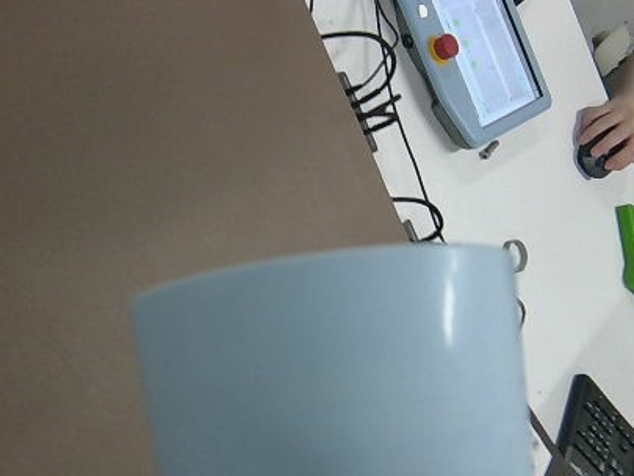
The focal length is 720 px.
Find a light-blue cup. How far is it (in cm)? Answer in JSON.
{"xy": [338, 417], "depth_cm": 9.7}
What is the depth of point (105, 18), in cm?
49.0
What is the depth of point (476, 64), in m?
0.894
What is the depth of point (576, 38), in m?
1.139
